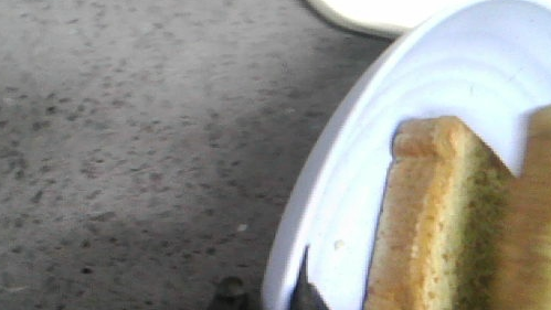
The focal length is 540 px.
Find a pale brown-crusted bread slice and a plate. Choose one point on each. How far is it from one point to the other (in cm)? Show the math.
Pale brown-crusted bread slice: at (425, 305), depth ≈ 15.5 cm
Plate: at (489, 61), depth ≈ 19.3 cm
Offset across the image ≈ 8.5 cm
Depth offset = 19.3 − 15.5 = 3.8 cm
Straight-line distance = √(offset across the image² + depth offset²) = √(8.5² + 3.8²) = 9.3 cm
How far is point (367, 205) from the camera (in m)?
0.177
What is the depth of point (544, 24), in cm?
18.5
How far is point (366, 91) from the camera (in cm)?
12.8
